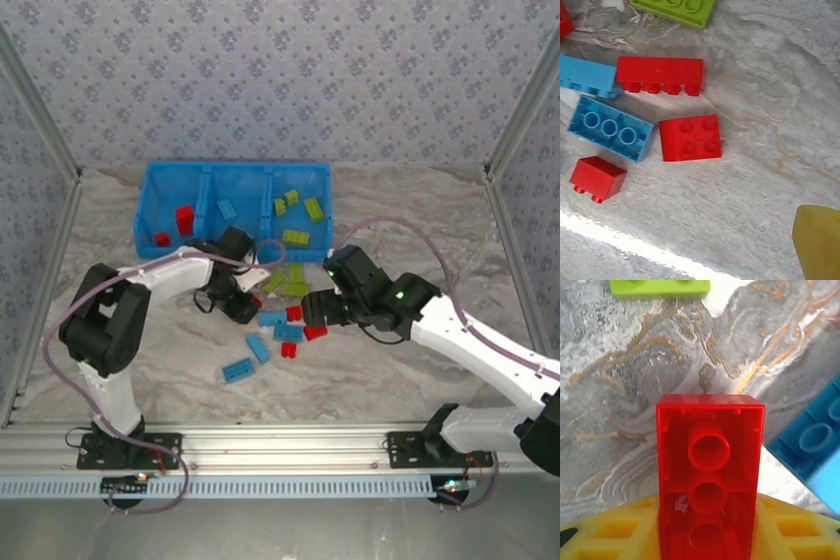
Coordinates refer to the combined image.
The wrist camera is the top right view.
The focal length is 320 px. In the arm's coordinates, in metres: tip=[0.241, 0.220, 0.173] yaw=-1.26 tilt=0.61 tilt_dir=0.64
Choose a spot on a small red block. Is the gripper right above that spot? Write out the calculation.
Small red block: at (597, 178)
Going straight down, the gripper lands at: (708, 174)
Offset right in the image ≈ -0.079 m
Offset up in the image ≈ 0.000 m
Image right, in the arm's axes = (cos(yaw), sin(yaw)) = (cos(-1.26), sin(-1.26)) = (0.306, -0.952)
Image up, in the arm's axes = (-sin(yaw), cos(yaw)) = (0.952, 0.306)
Move = offset right × image right + offset up × image up = -0.079 × (0.306, -0.952) + 0.000 × (0.952, 0.306) = (-0.024, 0.075) m
Target = tip + move = (0.241, 0.220) + (-0.024, 0.075) = (0.217, 0.295) m
Length of the move = √((-0.024)² + 0.075²) = 0.079 m
Lined up (within 0.02 m)? 0.079 ≥ 0.02, so no
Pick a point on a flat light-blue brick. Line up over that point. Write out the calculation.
Flat light-blue brick: at (578, 73)
Going straight down, the gripper lands at: (708, 174)
Offset right in the image ≈ -0.094 m
Offset up in the image ≈ 0.078 m
Image right, in the arm's axes = (cos(yaw), sin(yaw)) = (cos(-1.26), sin(-1.26)) = (0.306, -0.952)
Image up, in the arm's axes = (-sin(yaw), cos(yaw)) = (0.952, 0.306)
Move = offset right × image right + offset up × image up = -0.094 × (0.306, -0.952) + 0.078 × (0.952, 0.306) = (0.045, 0.113) m
Target = tip + move = (0.241, 0.220) + (0.045, 0.113) = (0.286, 0.333) m
Length of the move = √(0.045² + 0.113²) = 0.122 m
Already lined up (within 0.02 m)? 0.122 ≥ 0.02, so no
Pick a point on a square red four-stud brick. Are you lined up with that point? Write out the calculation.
Square red four-stud brick: at (690, 137)
Going straight down, the gripper lands at: (708, 174)
Offset right in the image ≈ -0.012 m
Offset up in the image ≈ 0.029 m
Image right, in the arm's axes = (cos(yaw), sin(yaw)) = (cos(-1.26), sin(-1.26)) = (0.306, -0.952)
Image up, in the arm's axes = (-sin(yaw), cos(yaw)) = (0.952, 0.306)
Move = offset right × image right + offset up × image up = -0.012 × (0.306, -0.952) + 0.029 × (0.952, 0.306) = (0.024, 0.020) m
Target = tip + move = (0.241, 0.220) + (0.024, 0.020) = (0.265, 0.240) m
Length of the move = √(0.024² + 0.020²) = 0.031 m
Lined up (within 0.02 m)? 0.031 ≥ 0.02, so no
